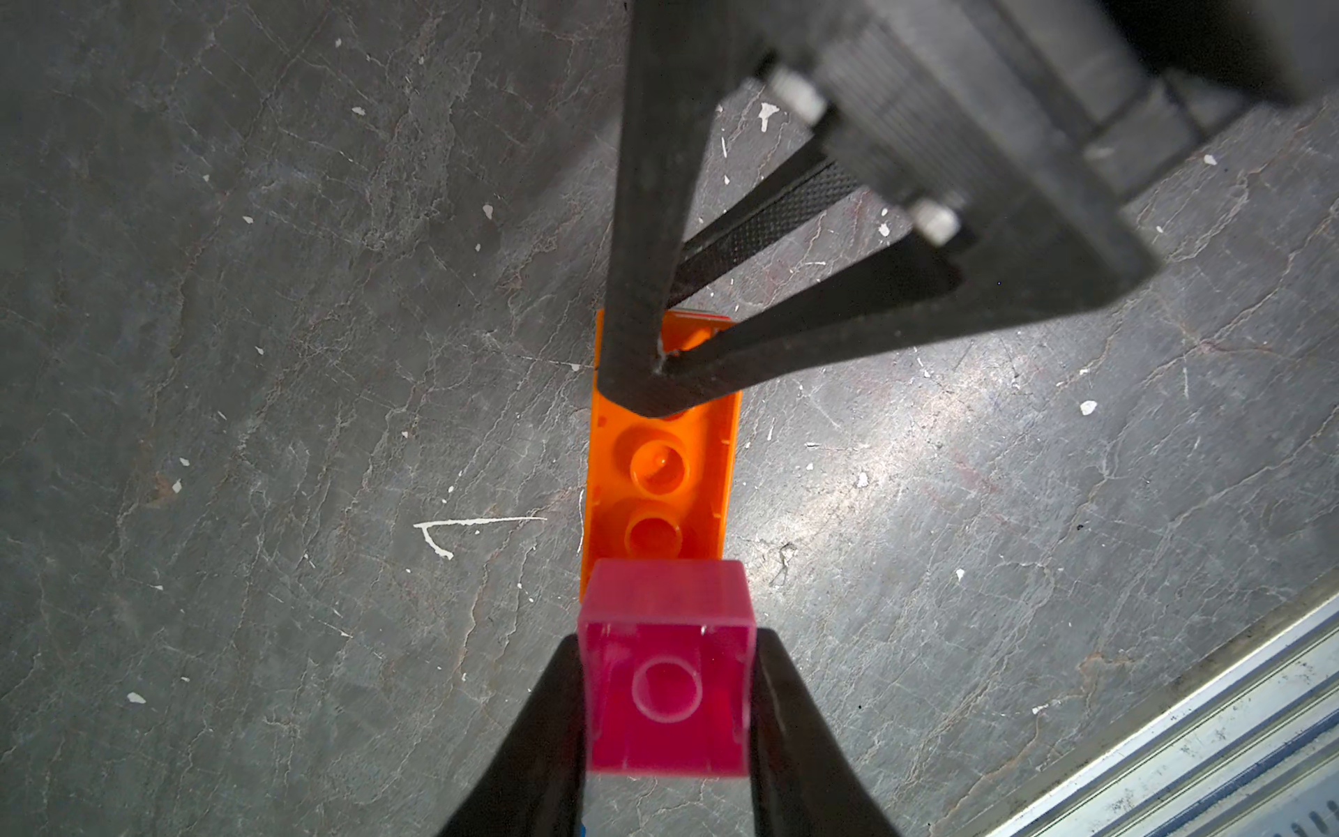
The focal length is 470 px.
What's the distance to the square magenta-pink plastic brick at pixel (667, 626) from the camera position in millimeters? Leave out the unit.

83

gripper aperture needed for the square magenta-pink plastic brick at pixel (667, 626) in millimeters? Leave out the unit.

29

